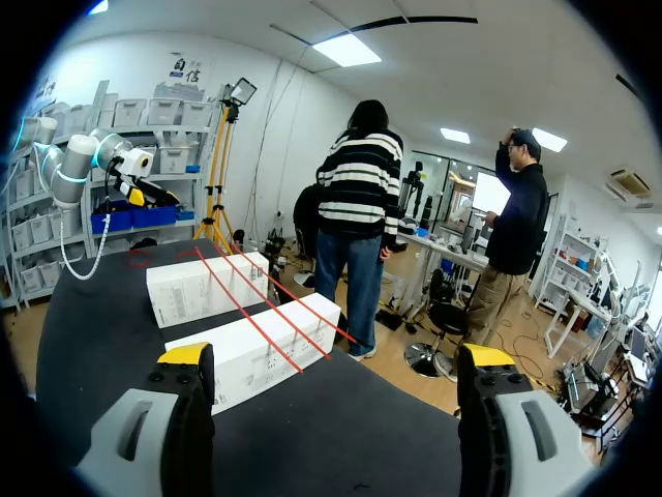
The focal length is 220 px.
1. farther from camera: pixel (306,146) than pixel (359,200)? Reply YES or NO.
YES
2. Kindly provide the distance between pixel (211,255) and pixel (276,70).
Approximately 2.746 m.
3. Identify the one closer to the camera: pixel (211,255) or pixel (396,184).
Pixel (211,255) is the nearer one.
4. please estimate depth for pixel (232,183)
2.273 m or so.
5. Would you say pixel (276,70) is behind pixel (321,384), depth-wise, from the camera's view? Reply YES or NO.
YES
